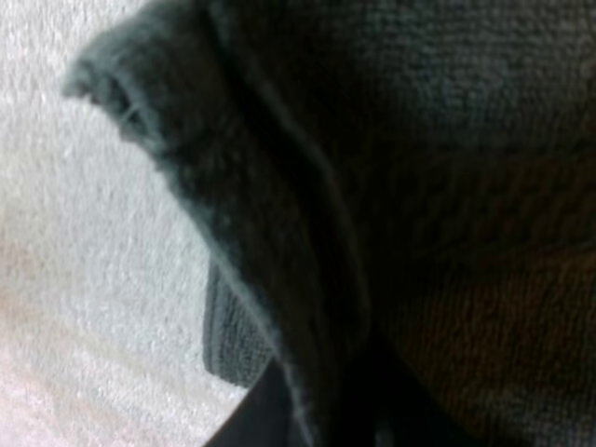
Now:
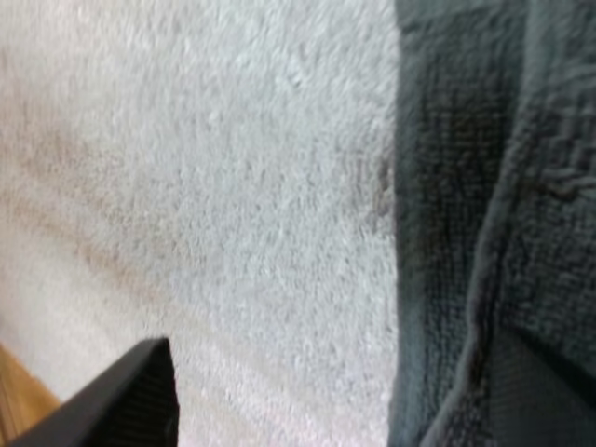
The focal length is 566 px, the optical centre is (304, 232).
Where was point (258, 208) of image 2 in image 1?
[110, 223]
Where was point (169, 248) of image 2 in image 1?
[38, 269]
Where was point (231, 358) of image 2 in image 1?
[100, 357]
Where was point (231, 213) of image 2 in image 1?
[89, 230]
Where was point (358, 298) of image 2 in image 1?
[194, 283]
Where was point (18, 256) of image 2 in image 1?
out of view
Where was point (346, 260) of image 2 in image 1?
[182, 254]
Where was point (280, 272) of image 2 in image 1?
[133, 273]
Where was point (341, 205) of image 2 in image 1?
[172, 211]
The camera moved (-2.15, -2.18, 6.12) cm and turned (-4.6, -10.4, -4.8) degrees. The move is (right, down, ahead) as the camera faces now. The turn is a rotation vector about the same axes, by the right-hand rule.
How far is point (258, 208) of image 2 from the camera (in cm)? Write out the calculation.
Match in image 1: (110, 223)
Lens distortion: small
With the camera's turn undone = (110, 223) rotated by (4.6, 10.4, 4.8) degrees = (222, 167)
Parallax in y = 167 - 208 = -41 px
Pixels from centre = 167 - 232 = -65 px
Depth = (focal length × move down - pixels from centre × move ahead) / parallax = (566 × (-2.18) - (-65) × 6.12) / (-41) = (-1233.88 - (-397.8)) / (-41) = -836.08 / (-41) = 20.4 cm
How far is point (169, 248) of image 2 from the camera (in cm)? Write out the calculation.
Match in image 1: (38, 269)
Lens distortion: small
With the camera's turn undone = (38, 269) rotated by (4.6, 10.4, 4.8) degrees = (155, 206)
Parallax in y = 206 - 248 = -42 px
Pixels from centre = 206 - 232 = -26 px
Depth = (focal length × move down - pixels from centre × move ahead) / parallax = (566 × (-2.18) - (-26) × 6.12) / (-42) = (-1233.88 - (-159.12)) / (-42) = -1074.76 / (-42) = 25.6 cm
